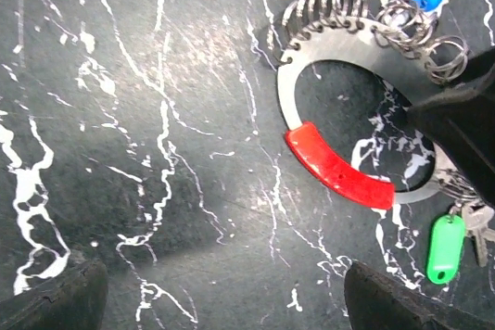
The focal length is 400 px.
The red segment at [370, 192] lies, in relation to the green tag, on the left side of it in the image.
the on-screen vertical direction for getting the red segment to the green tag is down
